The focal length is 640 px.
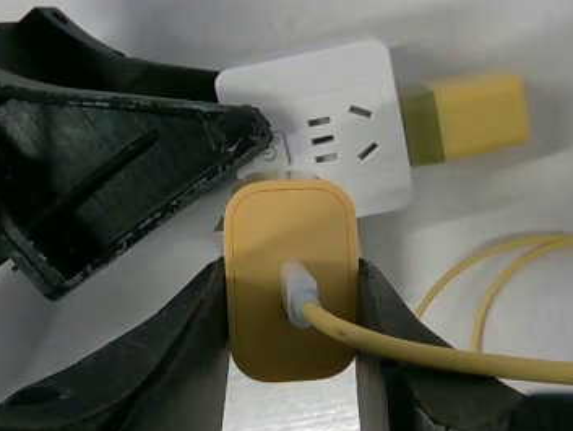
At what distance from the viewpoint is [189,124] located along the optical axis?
19.8 centimetres

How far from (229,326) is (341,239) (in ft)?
0.105

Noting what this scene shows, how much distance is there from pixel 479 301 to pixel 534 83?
0.307 ft

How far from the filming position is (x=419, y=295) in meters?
0.275

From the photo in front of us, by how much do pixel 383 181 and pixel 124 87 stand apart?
12.3cm

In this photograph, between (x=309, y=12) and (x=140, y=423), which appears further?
(x=309, y=12)

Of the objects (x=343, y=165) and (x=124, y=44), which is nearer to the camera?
(x=343, y=165)

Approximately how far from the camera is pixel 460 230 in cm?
26.9

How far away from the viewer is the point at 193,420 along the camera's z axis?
4.31 inches

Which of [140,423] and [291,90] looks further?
[291,90]

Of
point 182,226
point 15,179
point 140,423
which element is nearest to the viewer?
point 140,423

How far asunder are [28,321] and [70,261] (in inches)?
6.75

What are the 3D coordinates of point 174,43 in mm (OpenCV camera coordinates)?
(-56, -87, 322)

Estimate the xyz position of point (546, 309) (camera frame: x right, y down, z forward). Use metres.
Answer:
(0.106, 0.038, 0.256)

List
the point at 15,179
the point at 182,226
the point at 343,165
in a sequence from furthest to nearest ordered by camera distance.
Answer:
the point at 182,226
the point at 343,165
the point at 15,179

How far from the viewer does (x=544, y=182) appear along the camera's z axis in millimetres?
257

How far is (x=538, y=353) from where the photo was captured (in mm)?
257

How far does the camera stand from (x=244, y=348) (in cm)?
14.2

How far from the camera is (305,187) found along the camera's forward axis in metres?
0.132

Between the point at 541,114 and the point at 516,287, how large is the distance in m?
0.072

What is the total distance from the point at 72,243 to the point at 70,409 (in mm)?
142

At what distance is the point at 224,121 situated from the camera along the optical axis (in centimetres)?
19.8

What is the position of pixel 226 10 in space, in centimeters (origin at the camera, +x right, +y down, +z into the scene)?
(-2.9, -10.0, 31.2)
